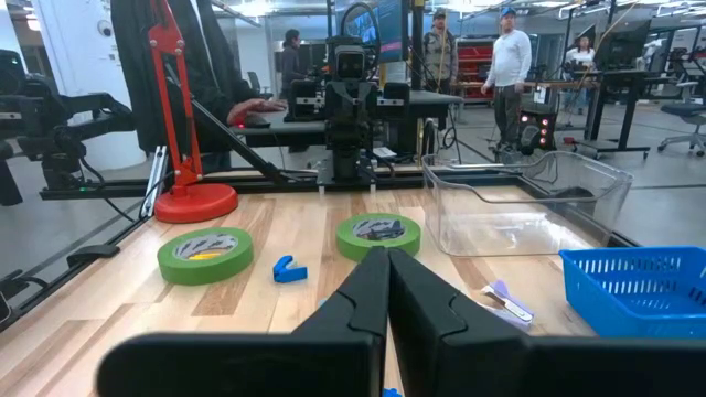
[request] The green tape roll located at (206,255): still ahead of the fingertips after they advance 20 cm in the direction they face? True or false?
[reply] true
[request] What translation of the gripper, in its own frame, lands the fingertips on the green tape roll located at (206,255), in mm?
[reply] 201 mm to the left, 174 mm down, 314 mm forward
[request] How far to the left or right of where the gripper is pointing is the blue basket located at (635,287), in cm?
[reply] 29.9 cm to the right
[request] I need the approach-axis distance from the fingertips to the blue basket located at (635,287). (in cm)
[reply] about 23.6 cm
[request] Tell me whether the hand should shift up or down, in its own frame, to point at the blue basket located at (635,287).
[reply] down
